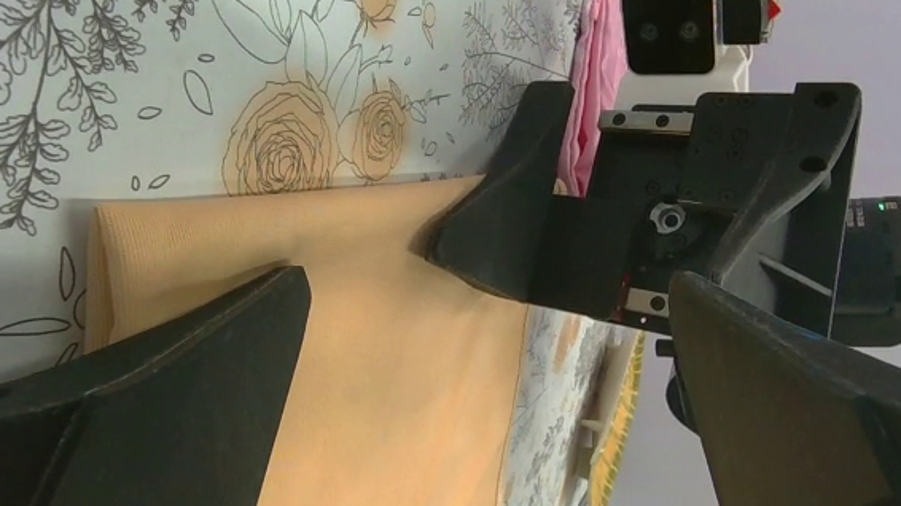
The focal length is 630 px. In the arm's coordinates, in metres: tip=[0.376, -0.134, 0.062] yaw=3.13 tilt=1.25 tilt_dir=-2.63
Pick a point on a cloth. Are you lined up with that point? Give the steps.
Cloth: at (381, 489)
Where the gripper would land, going straight down: (334, 255)
Offset right in the picture ≈ 0.019 m
Offset up in the picture ≈ -0.101 m
Picture right, in the arm's axes = (cos(yaw), sin(yaw)) = (cos(3.13), sin(3.13)) = (-1.000, 0.012)
Picture up, in the arm's axes = (-sin(yaw), cos(yaw)) = (-0.012, -1.000)
Move = offset right × picture right + offset up × picture up = 0.019 × (-1.000, 0.012) + (-0.101) × (-0.012, -1.000) = (-0.018, 0.101) m
Target = tip + move = (0.376, -0.134) + (-0.018, 0.101) = (0.358, -0.033) m
Length of the move = √((-0.018)² + 0.101²) = 0.103 m
Lined up (within 0.02 m)? 0.103 ≥ 0.02, so no
